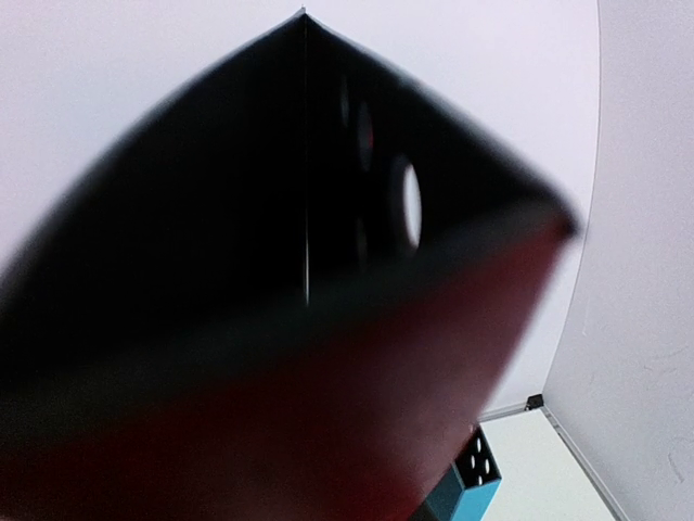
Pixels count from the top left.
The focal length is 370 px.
What distance separates the point at (172, 74) from the camera, in cm? Round it. Number only.
Answer:
35
How far into the scene is the point at (515, 125), counting from the camera, in cm? Round it. Number only.
Answer:
41
Straight-line distance, the point at (515, 125) to the point at (206, 24), in cm? Round it. Number only.
Answer:
39
What is the direct line distance between the point at (457, 63) and the point at (635, 105), in cm? Round it. Number only.
Answer:
25
If I'm looking through this camera, how far away is the point at (457, 63), in cm? Round it. Number only.
Answer:
38
How much distance separates the camera from the point at (635, 105), in cm? Round it. Number only.
Answer:
35
Can you tell if the point at (206, 24) is more than 80 cm away from the camera?
Answer:
no
